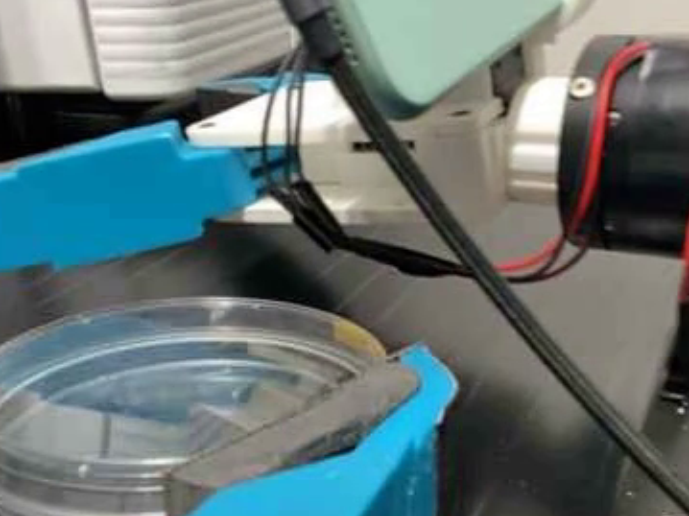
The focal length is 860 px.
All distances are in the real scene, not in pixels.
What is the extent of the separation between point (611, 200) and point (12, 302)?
7.93 inches

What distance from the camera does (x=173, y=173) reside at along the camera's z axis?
0.25 m

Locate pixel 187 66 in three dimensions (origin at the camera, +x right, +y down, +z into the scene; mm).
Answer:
(-73, -89, 417)

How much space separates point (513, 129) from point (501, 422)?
7.6 centimetres

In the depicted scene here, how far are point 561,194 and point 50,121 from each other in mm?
324

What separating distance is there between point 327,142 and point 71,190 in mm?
73

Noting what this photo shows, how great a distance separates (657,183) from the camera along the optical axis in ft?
0.63

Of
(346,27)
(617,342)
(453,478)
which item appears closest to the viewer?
(346,27)

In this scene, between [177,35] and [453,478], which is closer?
[453,478]

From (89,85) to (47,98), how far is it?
0.04 m

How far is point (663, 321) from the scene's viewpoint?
0.858 ft

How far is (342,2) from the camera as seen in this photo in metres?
0.14

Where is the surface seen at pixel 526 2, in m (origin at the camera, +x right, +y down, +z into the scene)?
(0.045, -0.063, 0.212)

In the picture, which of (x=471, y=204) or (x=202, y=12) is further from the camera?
(x=202, y=12)

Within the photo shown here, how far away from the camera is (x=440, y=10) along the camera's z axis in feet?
0.56

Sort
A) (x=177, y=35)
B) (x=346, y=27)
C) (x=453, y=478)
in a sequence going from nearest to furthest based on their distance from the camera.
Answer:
1. (x=346, y=27)
2. (x=453, y=478)
3. (x=177, y=35)

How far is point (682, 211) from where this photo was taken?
0.634 feet

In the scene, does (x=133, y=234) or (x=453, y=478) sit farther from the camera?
(x=133, y=234)

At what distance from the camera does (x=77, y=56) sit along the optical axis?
16.43 inches

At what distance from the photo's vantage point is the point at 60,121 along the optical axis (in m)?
0.46

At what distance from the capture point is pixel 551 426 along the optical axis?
0.21 m

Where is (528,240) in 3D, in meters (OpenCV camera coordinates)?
(0.074, -0.007, 0.341)

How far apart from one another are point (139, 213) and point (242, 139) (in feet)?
0.12
